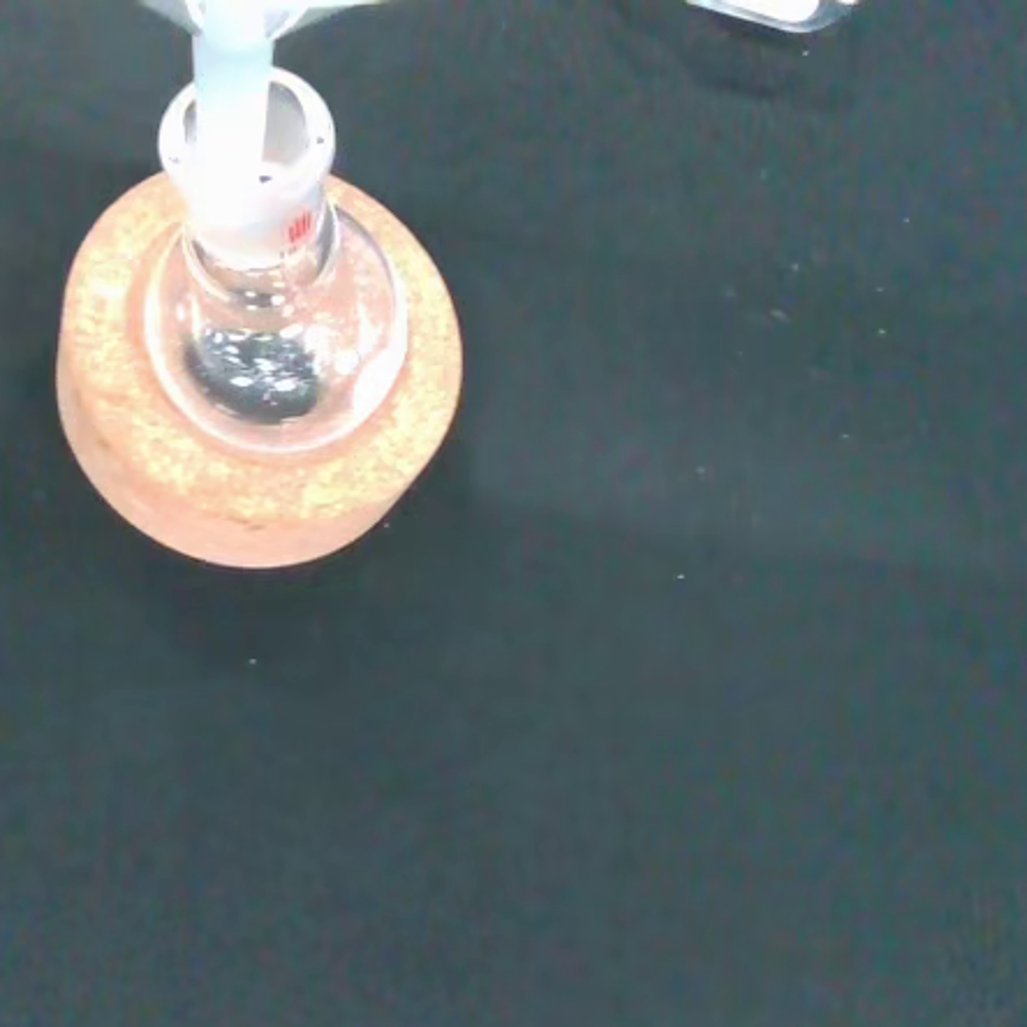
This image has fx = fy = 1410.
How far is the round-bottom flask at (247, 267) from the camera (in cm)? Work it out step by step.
Physical span ≈ 4.4 cm
Edge pixels: (147, 287), (374, 244)
Span in pixels = √((374 − 147)² + (287 − 244)²) = 231 px
Distance = focal length × physical span ÷ span in pixels = 1410 × 4.4 ÷ 231 = 26.9 cm
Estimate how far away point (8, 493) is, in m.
0.281
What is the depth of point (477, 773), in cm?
28.9
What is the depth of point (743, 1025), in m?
0.288
